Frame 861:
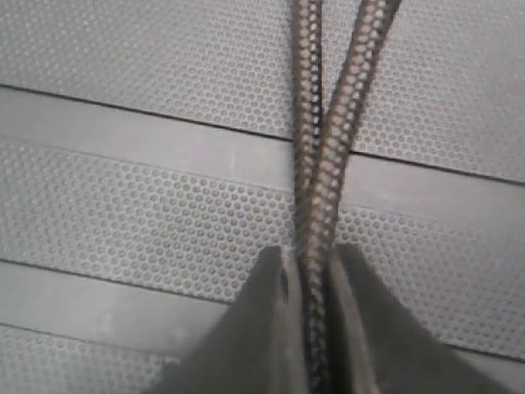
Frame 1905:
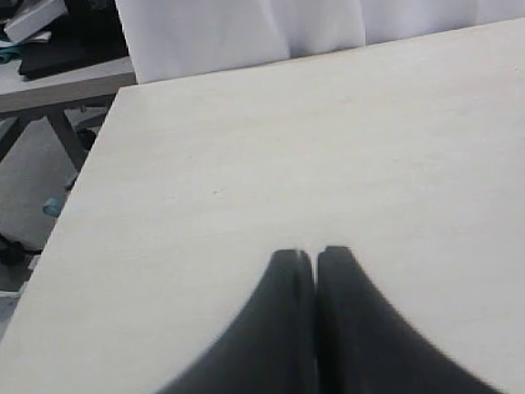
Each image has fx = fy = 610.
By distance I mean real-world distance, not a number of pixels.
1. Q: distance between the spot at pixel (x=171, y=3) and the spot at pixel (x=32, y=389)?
416 millimeters
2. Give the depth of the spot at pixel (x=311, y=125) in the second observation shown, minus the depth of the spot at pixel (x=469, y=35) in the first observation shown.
402 millimeters
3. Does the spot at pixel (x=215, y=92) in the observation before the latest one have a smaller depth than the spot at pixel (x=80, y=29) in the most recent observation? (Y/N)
Y
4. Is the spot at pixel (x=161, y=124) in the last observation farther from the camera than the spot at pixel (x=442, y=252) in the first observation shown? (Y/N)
Y
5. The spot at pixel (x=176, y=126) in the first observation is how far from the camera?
142 millimeters
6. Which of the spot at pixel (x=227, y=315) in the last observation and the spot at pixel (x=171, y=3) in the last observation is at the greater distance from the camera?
the spot at pixel (x=171, y=3) in the last observation
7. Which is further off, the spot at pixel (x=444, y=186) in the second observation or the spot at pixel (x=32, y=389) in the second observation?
the spot at pixel (x=444, y=186) in the second observation
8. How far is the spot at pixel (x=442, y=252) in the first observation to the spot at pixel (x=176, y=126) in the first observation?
66 millimeters
